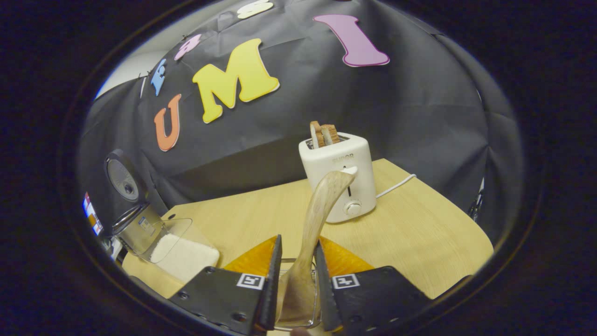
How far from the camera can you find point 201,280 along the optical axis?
5.5cm

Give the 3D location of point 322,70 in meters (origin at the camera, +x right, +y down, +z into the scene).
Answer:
(0.077, -0.378, 0.343)

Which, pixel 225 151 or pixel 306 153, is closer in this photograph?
pixel 306 153

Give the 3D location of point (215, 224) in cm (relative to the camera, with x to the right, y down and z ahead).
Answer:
(-27.3, 16.3, 44.6)

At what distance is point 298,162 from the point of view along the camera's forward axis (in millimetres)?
543

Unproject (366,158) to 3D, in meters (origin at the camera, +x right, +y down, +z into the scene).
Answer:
(0.126, -0.048, 0.252)

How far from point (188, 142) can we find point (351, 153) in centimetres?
74.7

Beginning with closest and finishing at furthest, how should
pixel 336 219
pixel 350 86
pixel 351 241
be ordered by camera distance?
pixel 351 241
pixel 336 219
pixel 350 86

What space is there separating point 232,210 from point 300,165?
307 millimetres

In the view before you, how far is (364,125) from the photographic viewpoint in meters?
0.43

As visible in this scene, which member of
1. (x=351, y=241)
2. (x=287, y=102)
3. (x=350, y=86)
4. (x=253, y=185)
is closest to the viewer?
(x=351, y=241)

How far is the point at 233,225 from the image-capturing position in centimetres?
41.9

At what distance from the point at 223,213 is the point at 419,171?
0.73 m

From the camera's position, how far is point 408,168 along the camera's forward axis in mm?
446

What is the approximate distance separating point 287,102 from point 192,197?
806 mm

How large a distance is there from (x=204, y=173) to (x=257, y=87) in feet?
1.66

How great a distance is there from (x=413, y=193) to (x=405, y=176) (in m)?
0.09

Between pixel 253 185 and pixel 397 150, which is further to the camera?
pixel 253 185

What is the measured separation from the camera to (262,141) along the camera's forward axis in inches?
20.32

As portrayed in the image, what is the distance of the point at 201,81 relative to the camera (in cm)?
44.1

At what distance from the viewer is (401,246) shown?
19.1 cm

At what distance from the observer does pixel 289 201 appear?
46.4 centimetres
